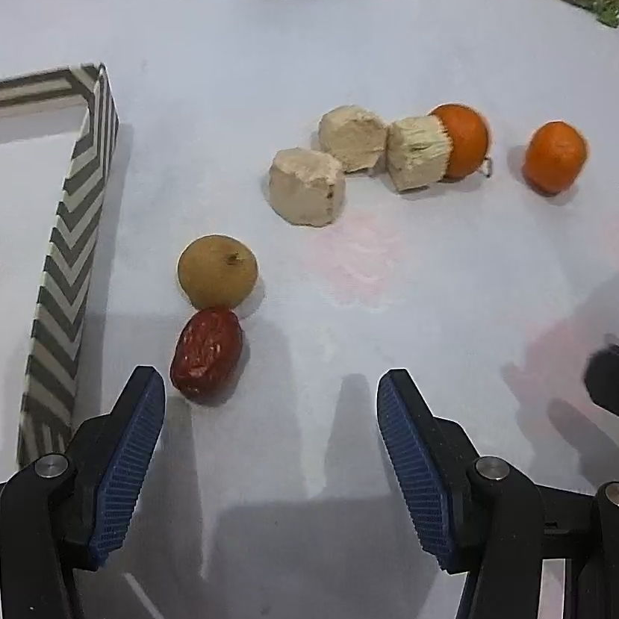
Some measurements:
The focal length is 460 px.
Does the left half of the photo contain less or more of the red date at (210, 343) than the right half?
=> more
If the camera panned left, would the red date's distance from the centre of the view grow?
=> no
